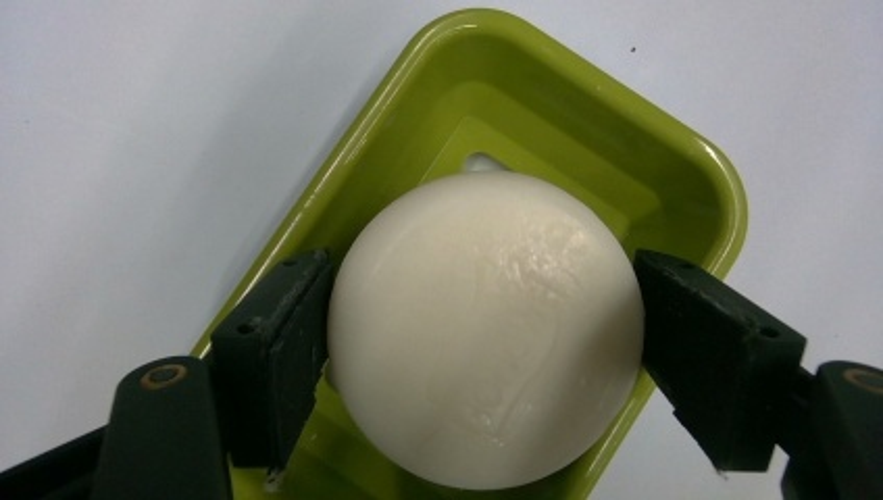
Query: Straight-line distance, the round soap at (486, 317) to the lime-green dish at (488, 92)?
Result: About 7.8 cm.
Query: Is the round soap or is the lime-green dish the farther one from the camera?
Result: The lime-green dish.
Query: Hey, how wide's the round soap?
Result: About 5.5 cm.
